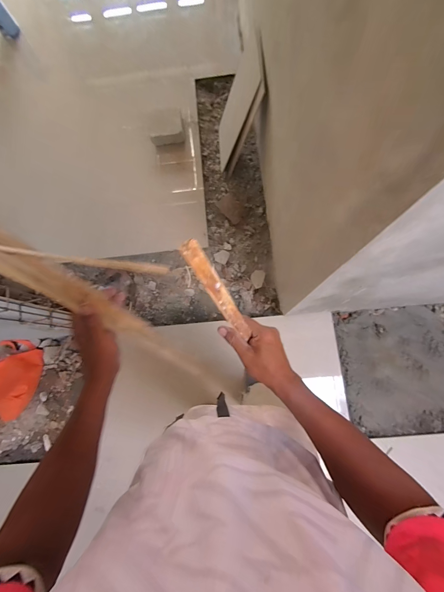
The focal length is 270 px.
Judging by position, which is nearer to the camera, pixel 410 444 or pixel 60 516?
pixel 60 516

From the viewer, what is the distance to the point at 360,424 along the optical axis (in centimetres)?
126.9

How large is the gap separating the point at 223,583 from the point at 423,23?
0.539 meters

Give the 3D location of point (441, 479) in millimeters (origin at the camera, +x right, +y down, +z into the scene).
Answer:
(948, 793, 1170)

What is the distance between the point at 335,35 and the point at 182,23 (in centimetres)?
217.8

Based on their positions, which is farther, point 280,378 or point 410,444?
point 410,444

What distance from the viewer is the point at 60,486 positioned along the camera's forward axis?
1.199ft

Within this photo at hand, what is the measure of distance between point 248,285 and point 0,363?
53.17 inches

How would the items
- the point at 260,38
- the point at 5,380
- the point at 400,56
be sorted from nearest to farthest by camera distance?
the point at 400,56, the point at 260,38, the point at 5,380

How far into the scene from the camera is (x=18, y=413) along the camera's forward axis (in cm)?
136.9

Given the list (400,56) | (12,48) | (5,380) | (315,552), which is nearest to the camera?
(315,552)

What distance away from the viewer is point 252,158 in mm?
1665

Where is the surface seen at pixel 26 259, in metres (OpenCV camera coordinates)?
(-0.246, -0.045, 0.340)

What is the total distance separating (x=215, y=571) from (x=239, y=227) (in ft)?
5.067

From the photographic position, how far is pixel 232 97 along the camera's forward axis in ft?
5.094

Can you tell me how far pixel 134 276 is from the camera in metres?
1.612

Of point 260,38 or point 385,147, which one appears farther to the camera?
point 260,38

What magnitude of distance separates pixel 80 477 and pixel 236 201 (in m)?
1.539

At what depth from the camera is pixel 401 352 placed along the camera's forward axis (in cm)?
130.9

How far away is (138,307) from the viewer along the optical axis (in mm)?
1583

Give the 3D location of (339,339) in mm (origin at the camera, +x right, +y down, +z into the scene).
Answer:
(590, 220, 1354)

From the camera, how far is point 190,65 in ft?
7.054

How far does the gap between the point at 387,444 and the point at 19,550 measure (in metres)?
1.402
